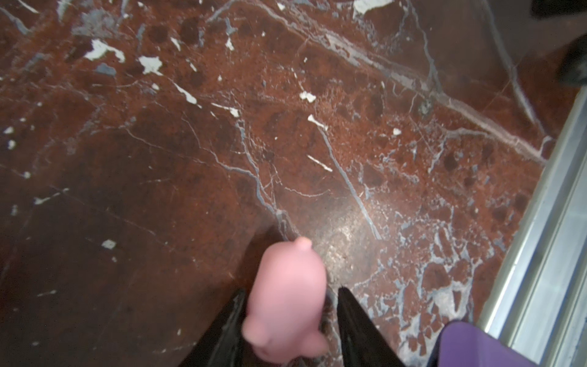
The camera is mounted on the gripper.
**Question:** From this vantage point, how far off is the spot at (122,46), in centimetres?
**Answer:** Maybe 10.3 centimetres.

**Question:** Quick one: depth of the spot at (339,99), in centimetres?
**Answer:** Roughly 11.8 centimetres.

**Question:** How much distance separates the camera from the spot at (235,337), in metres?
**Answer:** I'd estimate 0.079 metres.

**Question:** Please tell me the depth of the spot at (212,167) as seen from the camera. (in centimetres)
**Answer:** 10.3 centimetres, roughly.

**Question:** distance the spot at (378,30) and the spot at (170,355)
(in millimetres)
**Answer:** ~195 millimetres

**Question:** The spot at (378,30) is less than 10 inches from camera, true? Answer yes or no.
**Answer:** yes

